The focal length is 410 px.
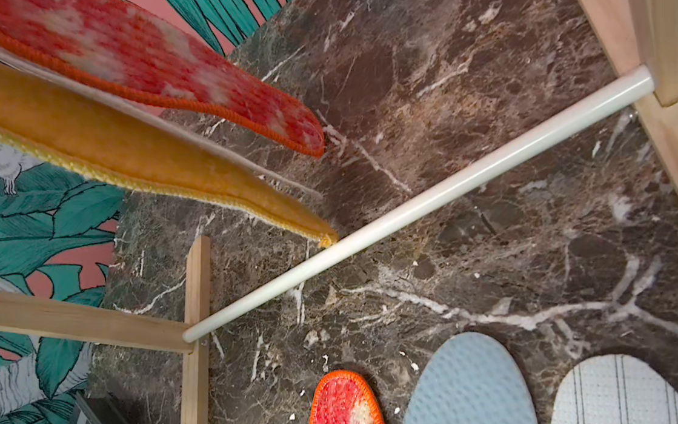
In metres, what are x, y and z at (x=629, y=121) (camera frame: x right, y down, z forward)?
(0.153, -0.044, 0.216)

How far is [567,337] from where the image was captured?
198mm

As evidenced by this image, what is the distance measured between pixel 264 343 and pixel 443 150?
21.7cm

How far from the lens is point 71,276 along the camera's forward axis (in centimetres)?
68.9

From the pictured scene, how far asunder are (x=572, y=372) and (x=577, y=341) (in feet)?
0.050

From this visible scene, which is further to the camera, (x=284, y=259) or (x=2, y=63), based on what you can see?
(x=284, y=259)

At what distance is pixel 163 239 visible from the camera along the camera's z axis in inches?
22.48

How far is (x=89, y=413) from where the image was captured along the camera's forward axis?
481 millimetres

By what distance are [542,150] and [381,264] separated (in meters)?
0.126

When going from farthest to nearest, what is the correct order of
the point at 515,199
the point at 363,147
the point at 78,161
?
the point at 363,147 > the point at 515,199 > the point at 78,161

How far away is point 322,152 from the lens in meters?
0.378

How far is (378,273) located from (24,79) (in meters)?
0.217

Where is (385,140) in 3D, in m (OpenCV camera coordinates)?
(0.038, -0.051, 0.336)

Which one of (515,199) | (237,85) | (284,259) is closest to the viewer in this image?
(515,199)

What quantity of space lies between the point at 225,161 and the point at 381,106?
0.155 m

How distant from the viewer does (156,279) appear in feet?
1.802

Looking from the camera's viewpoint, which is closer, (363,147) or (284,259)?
(363,147)

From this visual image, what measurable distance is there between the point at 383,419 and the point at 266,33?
0.443 metres

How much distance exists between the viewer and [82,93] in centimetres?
20.8

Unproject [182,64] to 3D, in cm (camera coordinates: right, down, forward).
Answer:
(-10.0, -8.6, 28.4)

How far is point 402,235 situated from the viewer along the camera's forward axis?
0.961ft

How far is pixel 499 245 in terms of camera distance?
241 mm
